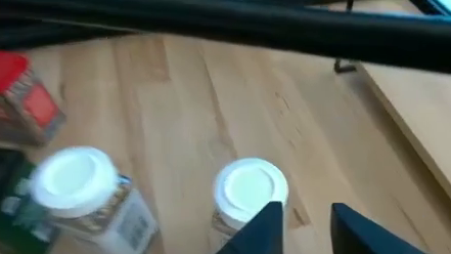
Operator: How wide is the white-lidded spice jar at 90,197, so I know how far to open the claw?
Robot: Somewhere near 5.1cm.
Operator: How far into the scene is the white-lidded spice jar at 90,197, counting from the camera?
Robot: It's about 19.4cm away.
